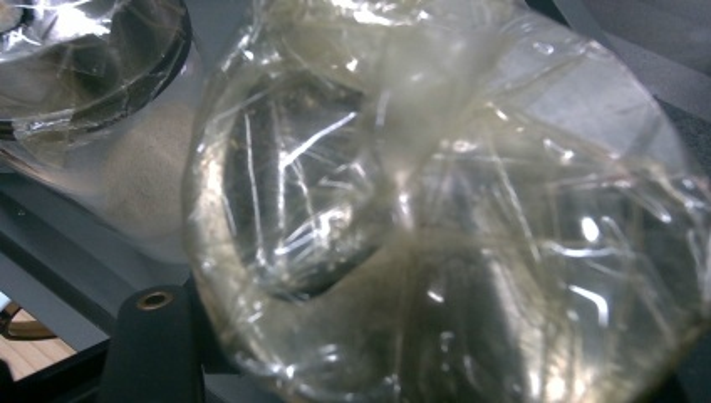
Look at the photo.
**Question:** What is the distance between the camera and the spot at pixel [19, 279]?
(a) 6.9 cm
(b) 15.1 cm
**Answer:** (b) 15.1 cm

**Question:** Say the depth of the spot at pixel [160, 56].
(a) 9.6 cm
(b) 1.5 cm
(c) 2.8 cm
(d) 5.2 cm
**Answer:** (a) 9.6 cm

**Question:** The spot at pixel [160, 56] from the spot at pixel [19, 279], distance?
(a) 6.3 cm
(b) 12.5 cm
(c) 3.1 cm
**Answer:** (b) 12.5 cm

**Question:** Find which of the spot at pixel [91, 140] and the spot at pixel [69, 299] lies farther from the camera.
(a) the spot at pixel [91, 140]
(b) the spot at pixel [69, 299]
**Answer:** (b) the spot at pixel [69, 299]

